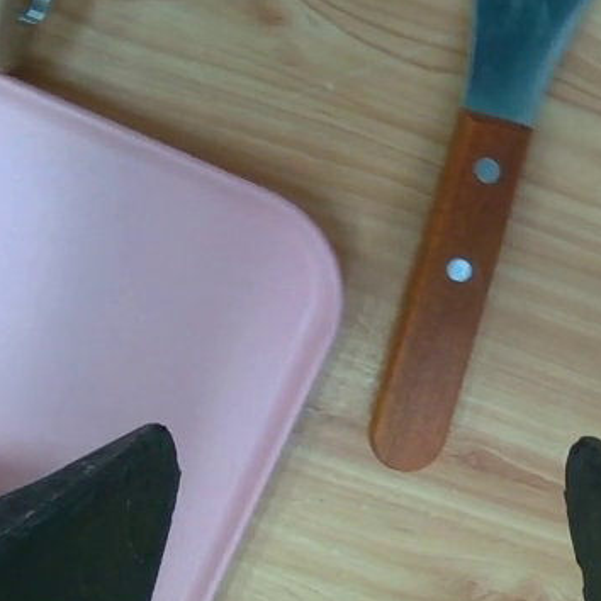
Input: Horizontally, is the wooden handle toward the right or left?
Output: right
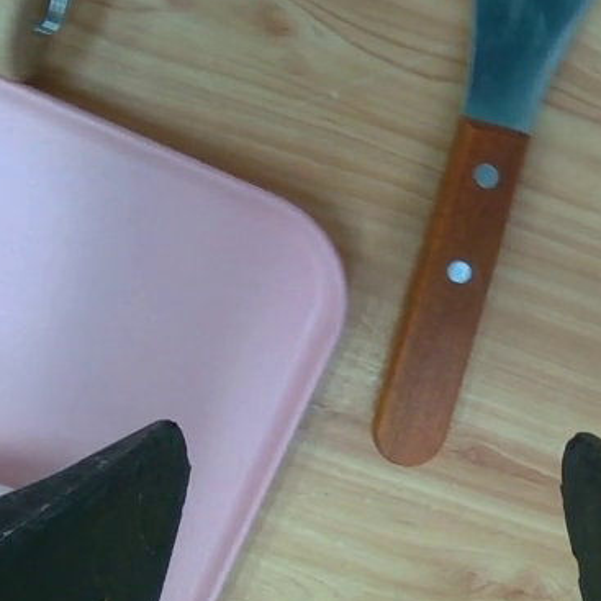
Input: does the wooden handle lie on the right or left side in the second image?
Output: right
